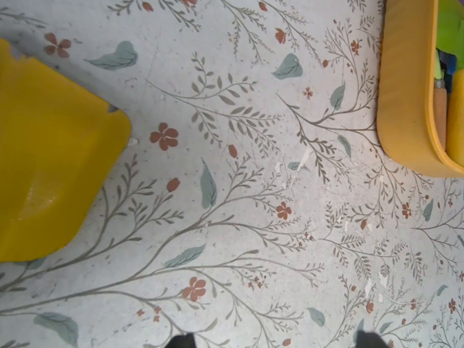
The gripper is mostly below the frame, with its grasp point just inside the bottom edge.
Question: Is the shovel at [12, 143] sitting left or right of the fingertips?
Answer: Left.

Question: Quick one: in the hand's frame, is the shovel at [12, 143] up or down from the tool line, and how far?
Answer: Up 1.9 in.

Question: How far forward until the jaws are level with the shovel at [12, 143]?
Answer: 2.5 in.

